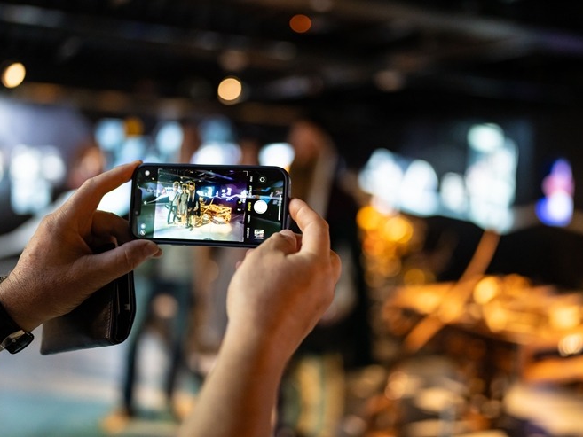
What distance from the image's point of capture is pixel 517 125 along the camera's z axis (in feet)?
19.7

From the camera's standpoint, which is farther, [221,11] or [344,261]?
[221,11]

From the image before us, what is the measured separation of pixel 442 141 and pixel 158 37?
3947 millimetres

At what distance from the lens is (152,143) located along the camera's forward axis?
5.66 meters

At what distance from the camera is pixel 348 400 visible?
3.90 metres

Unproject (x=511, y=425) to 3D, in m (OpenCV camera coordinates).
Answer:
(1.26, 1.18, 3.74)

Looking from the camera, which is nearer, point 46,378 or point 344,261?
point 344,261

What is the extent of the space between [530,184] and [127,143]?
360cm

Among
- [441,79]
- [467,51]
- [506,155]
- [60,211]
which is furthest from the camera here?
[506,155]

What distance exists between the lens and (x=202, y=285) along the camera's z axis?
11.9ft

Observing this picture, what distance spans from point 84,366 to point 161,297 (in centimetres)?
76

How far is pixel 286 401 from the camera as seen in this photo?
2994mm

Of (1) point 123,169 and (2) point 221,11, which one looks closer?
(1) point 123,169

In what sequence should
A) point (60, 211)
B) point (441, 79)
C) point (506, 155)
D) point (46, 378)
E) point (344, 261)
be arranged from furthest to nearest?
point (506, 155) → point (441, 79) → point (46, 378) → point (344, 261) → point (60, 211)

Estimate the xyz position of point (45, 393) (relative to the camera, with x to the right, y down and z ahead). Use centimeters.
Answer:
(-124, 88, 331)

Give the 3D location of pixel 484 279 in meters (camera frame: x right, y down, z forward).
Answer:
(1.35, 0.43, 4.60)

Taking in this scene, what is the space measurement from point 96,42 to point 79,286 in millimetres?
3808

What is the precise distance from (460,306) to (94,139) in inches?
132

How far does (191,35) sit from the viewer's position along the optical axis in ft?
12.4

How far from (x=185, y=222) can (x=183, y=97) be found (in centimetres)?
534

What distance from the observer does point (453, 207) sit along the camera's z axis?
6.71 m

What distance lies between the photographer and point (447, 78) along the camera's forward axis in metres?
4.95

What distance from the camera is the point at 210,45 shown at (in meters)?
3.87
